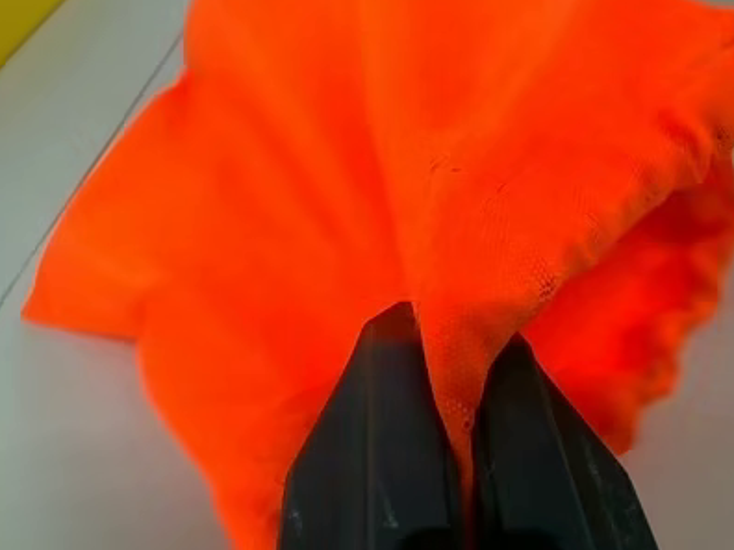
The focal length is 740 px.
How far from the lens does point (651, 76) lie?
0.337 feet

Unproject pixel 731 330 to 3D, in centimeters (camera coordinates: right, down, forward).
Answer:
(5.7, 0.9, 11.4)

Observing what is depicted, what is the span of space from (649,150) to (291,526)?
0.207ft

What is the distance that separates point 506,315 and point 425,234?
0.62 inches

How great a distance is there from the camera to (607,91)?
0.102 meters

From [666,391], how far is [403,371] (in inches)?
2.11

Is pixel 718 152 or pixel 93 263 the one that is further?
pixel 93 263

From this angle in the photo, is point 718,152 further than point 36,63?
No

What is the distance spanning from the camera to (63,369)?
0.200m

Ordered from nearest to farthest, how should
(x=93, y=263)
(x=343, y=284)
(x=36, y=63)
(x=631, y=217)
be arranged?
(x=631, y=217)
(x=343, y=284)
(x=93, y=263)
(x=36, y=63)

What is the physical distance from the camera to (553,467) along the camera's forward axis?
65 mm

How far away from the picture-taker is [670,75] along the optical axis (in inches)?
4.01

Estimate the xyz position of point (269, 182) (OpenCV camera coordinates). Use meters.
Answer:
(-0.019, -0.019, 0.148)

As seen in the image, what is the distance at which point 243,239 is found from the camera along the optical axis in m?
0.144

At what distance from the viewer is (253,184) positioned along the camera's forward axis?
0.151 metres

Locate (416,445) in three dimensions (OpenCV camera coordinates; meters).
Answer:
(0.004, 0.015, 0.066)

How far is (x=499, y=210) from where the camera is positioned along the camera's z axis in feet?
0.278

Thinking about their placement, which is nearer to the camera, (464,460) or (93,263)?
(464,460)

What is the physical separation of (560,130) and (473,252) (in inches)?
1.10

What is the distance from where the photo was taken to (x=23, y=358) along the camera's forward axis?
0.212 m

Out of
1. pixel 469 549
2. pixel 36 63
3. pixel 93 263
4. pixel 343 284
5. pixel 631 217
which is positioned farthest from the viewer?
pixel 36 63

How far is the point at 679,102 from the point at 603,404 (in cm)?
4.2
